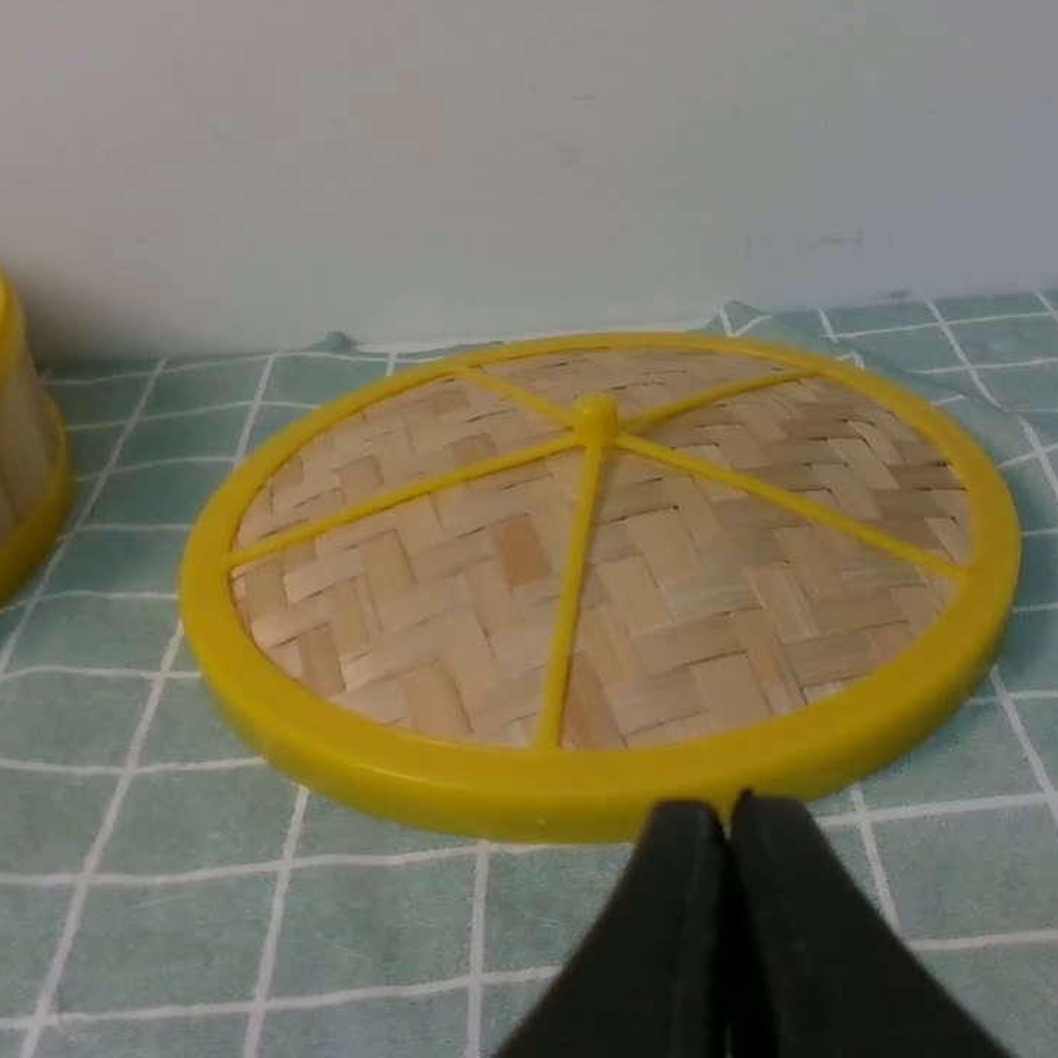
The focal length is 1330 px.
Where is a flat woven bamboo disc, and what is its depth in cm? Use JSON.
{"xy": [595, 587], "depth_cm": 35.2}
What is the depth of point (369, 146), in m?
0.495
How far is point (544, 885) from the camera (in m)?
0.297
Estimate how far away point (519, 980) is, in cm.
27.7
